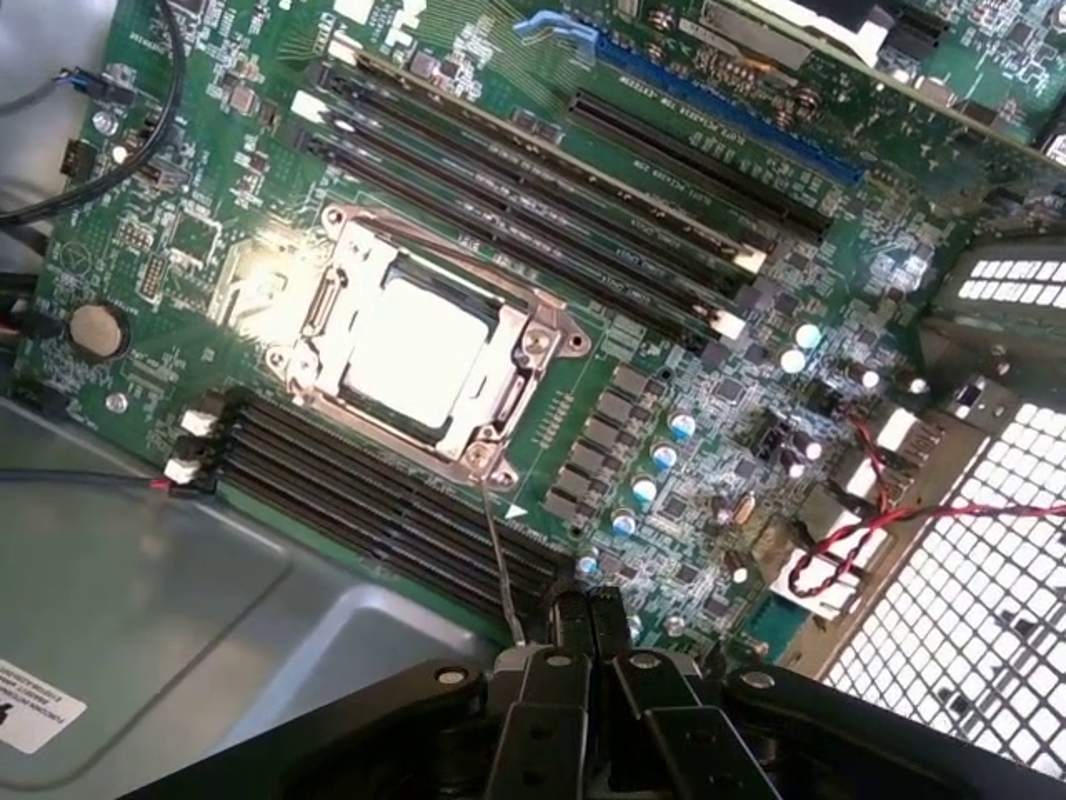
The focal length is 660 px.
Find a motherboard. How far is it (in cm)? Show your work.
Location: (583, 265)
Edge pixels: (64, 330), (915, 330)
Span in the image = 915 - 64 = 851 px
Physical span ≈ 30.6 cm
Depth = focal length * physical span / span in the image = 660 * 30.6 / 851 = 23.7 cm
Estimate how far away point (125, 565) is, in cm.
20.7
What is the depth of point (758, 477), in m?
0.231
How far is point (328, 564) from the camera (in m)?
0.255
